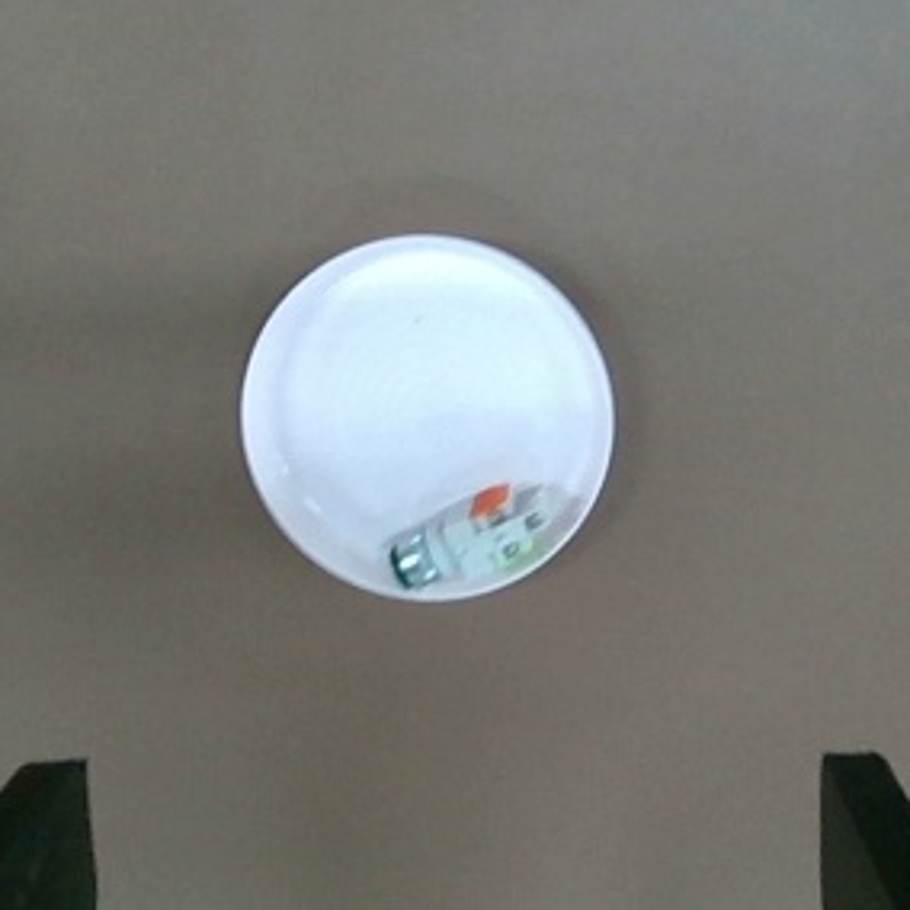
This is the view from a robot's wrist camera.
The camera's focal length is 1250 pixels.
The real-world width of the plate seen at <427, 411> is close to eighteen centimetres.
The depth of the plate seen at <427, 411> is sixty-three centimetres.
